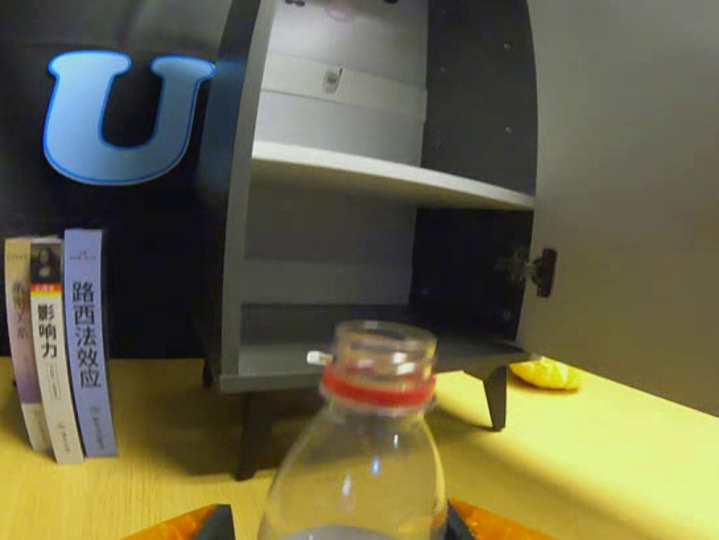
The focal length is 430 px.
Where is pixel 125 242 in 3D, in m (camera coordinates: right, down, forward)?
(-0.398, -0.062, 0.645)

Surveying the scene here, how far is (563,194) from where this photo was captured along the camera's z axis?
454 mm

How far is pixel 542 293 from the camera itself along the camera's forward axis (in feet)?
1.54

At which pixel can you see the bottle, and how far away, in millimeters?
(352, 516), 98 millimeters

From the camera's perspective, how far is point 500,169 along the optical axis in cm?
55.5

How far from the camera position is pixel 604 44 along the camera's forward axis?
37.8 cm

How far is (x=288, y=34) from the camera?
1.964ft

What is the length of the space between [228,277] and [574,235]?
0.37 m

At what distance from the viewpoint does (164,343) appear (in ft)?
2.26

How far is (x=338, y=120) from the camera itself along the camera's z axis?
654mm

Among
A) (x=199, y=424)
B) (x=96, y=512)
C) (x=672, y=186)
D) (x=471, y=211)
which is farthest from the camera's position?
(x=471, y=211)

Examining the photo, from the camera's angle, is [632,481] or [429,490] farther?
[632,481]

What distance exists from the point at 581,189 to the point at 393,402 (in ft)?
1.43

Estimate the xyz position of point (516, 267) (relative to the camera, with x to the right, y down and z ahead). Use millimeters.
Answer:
(201, -7, 515)

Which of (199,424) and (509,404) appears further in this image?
(509,404)

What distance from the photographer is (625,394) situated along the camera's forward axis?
2.260 ft

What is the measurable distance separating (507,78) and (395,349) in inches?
23.23

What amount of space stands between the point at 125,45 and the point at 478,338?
0.83 m
